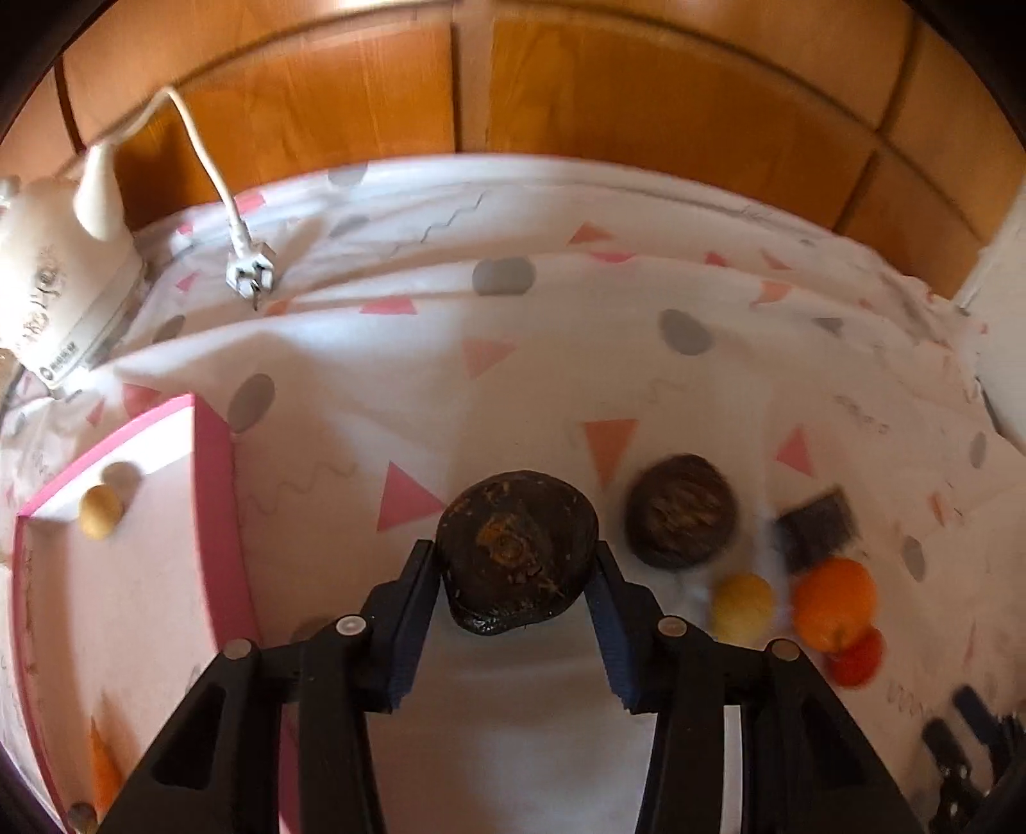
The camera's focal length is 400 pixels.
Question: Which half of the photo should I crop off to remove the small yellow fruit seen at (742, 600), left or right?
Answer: right

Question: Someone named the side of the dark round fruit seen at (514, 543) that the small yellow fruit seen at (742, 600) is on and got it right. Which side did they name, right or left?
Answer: right

